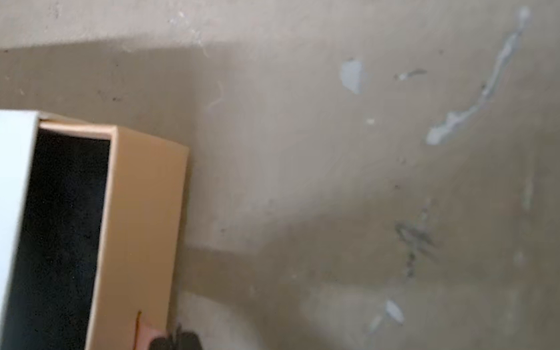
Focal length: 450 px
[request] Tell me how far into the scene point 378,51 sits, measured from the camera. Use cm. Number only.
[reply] 10.9
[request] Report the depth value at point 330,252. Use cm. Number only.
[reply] 11.0
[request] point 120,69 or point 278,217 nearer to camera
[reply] point 278,217
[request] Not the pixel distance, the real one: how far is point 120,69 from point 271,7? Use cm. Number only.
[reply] 5.3
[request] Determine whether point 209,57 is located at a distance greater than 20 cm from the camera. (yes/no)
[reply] No
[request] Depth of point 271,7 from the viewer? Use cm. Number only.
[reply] 11.9
